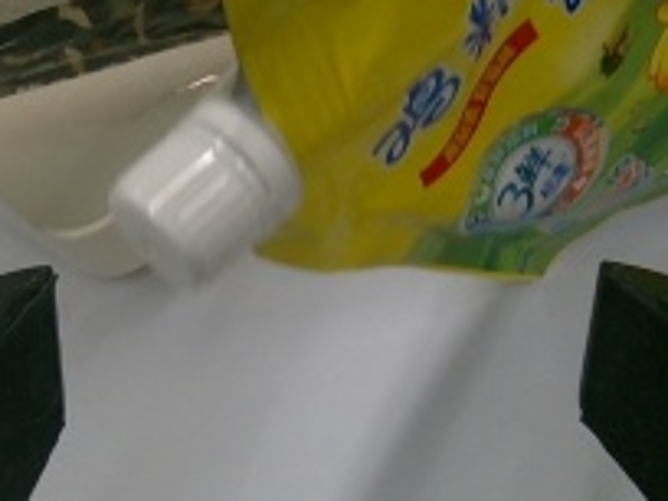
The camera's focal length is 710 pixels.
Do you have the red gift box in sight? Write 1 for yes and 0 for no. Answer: 0
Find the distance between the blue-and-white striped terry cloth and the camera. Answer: no blue-and-white striped terry cloth visible
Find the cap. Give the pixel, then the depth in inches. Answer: [201, 191], 3.7 inches
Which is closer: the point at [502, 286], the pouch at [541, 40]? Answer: the pouch at [541, 40]
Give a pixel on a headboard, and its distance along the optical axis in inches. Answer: can't see any headboard
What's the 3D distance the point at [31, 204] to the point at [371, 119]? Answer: 8.3 inches
